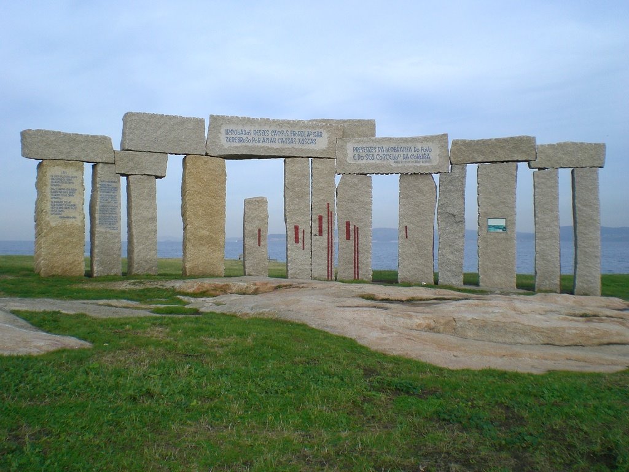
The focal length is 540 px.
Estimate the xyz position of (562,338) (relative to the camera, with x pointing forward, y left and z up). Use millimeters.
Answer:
(10109, -4635, -1919)

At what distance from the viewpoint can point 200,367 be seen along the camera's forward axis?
24.2 ft

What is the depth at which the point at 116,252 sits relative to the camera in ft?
58.3

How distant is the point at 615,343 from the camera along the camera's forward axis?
1012cm

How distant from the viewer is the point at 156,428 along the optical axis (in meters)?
5.56

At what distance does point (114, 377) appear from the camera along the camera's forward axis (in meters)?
6.68

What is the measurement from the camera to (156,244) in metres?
17.9

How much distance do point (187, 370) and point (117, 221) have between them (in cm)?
1172

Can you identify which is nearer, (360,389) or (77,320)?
(360,389)

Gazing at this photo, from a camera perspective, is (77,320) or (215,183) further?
(215,183)

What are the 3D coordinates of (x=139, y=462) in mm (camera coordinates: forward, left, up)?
(4801, 1548, -2005)

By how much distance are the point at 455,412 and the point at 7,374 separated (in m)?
5.21

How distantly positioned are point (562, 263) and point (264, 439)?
66.6m

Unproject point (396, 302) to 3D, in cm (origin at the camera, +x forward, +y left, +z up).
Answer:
(1260, -191, -154)

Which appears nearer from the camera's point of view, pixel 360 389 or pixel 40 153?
pixel 360 389

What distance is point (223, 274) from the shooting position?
1827 cm

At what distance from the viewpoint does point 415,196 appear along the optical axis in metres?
18.9

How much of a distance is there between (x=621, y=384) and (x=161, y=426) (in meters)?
6.15

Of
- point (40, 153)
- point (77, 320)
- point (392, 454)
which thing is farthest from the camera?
point (40, 153)

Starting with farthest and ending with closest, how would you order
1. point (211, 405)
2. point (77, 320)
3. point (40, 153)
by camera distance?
point (40, 153), point (77, 320), point (211, 405)

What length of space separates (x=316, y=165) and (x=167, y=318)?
9.90 meters

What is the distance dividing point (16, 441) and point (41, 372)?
1.75 metres

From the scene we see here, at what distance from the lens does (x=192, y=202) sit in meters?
17.9
